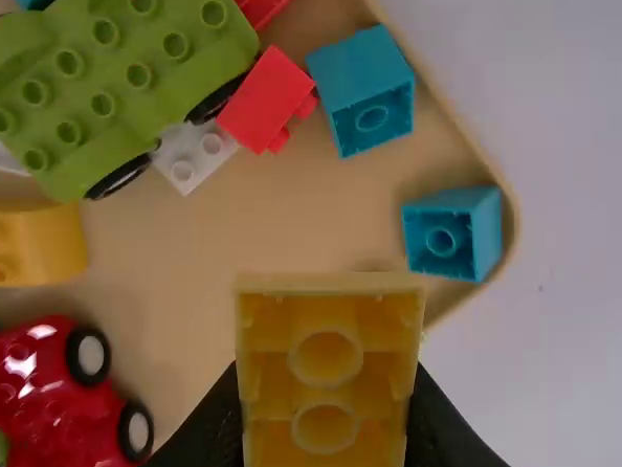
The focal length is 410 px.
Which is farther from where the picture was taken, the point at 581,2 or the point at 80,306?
the point at 80,306

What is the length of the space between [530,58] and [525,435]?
0.202 m

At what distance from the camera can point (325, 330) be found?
0.224 ft

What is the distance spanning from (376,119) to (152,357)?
0.515 ft

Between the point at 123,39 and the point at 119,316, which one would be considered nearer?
the point at 123,39

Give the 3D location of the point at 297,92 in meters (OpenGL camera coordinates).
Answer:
(-0.004, 0.047, -0.138)

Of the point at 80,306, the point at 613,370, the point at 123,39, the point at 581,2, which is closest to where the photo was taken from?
the point at 123,39

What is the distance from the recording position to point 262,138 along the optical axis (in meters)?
0.142

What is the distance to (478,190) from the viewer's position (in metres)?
0.175

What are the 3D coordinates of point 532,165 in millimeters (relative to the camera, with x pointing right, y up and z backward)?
(100, 30, -182)

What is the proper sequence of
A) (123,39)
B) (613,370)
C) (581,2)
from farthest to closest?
(613,370) > (581,2) > (123,39)

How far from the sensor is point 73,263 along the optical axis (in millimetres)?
176

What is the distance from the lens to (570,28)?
0.164 meters

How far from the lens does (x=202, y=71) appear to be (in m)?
0.131

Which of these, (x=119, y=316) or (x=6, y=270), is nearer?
(x=6, y=270)

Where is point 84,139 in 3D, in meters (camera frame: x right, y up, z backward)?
(-0.079, 0.033, -0.142)

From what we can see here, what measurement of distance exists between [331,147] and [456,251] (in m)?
0.069

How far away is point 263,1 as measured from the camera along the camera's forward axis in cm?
14.4

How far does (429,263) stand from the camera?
177mm

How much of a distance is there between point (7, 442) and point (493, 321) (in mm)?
243

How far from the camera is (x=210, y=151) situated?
161mm

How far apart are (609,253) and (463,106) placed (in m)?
0.107
